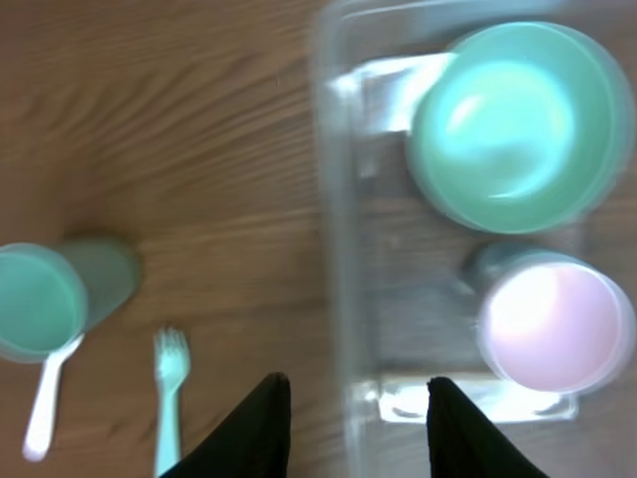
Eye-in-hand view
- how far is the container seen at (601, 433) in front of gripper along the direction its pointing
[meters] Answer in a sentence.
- Counting only the direction the gripper points, the container seen at (601, 433) is ahead of the jaw tips by 0.175m.
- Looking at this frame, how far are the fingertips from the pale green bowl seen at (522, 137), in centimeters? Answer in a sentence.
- The separation between the fingertips and the pale green bowl seen at (522, 137) measures 24.7cm.
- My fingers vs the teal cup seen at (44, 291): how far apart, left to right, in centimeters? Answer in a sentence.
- The lateral shift required before the jaws line up with the teal cup seen at (44, 291) is 23.8cm to the left.
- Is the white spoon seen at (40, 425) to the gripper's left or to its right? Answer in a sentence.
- The white spoon seen at (40, 425) lies to the gripper's left.
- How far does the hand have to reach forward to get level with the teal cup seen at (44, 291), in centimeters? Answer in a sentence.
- Projected onto the approach axis, the distance from the fingertips to the teal cup seen at (44, 291) comes to 19.9cm.
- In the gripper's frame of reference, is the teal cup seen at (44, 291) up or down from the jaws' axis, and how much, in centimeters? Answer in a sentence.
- The TCP, moving up or down in the gripper's frame to center on the teal cup seen at (44, 291), needs to go 10.3cm down.
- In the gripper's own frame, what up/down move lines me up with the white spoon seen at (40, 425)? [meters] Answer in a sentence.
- For the arm to point straight at the white spoon seen at (40, 425), its up/down shift in the gripper frame is 0.252m down.
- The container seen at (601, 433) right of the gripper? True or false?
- True
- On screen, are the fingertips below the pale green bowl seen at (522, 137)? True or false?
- True.
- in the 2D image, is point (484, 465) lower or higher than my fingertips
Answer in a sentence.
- Point (484, 465) is lower in the 2D image.
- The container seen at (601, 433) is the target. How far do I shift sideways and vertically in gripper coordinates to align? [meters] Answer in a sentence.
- The sideways and vertical offset from the gripper's axis to the container seen at (601, 433) is 0.197m to the right and 0.225m down.
